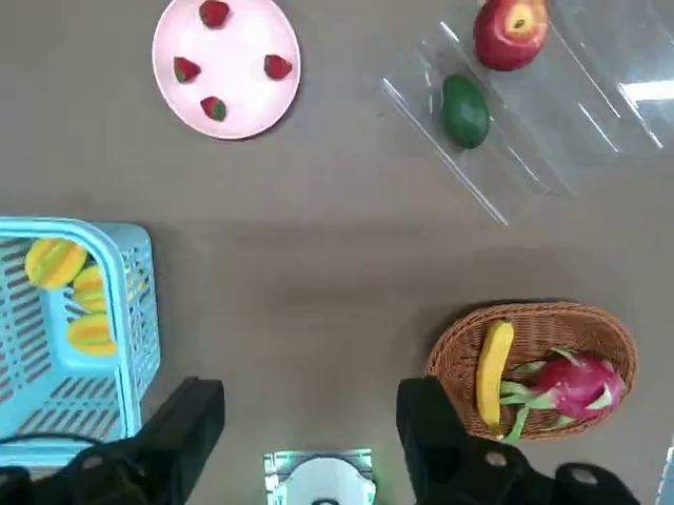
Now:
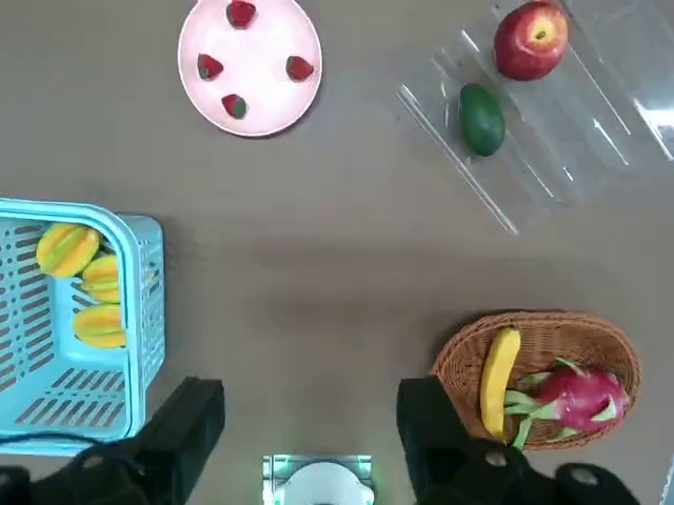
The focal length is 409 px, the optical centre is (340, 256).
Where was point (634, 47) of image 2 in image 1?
[622, 28]
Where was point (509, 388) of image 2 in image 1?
[504, 379]
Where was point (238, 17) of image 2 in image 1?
[212, 17]
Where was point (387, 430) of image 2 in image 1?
[385, 424]
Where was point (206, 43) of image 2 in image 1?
[181, 45]
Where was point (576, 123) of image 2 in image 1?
[564, 109]
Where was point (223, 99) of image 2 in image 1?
[202, 102]
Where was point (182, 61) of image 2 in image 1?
[157, 64]
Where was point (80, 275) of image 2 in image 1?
[71, 284]
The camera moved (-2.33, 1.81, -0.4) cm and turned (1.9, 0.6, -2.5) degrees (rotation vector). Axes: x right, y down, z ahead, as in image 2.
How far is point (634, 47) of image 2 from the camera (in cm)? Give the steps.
Match in image 1: (622, 28)
Lens distortion: small
With the camera's turn undone = (622, 28) rotated by (-1.9, -0.6, 2.5) degrees = (620, 59)
Parallax in x = 620 - 634 = -14 px
Pixels from centre = 620 - 340 = 280 px
Depth = (focal length · move right - pixels from centre · move ahead) / parallax = (409 · (-2.33) - 280 · (-0.4)) / (-14) = (-952.97 - (-112)) / (-14) = -840.97 / (-14) = 60.1 cm
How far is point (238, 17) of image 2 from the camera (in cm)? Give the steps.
Match in image 1: (212, 17)
Lens distortion: small
With the camera's turn undone = (212, 17) rotated by (-1.9, -0.6, 2.5) degrees = (220, 29)
Parallax in x = 220 - 238 = -18 px
Pixels from centre = 220 - 340 = -120 px
Depth = (focal length · move right - pixels from centre · move ahead) / parallax = (409 · (-2.33) - (-120) · (-0.4)) / (-18) = (-952.97 - 48) / (-18) = -1000.97 / (-18) = 55.6 cm
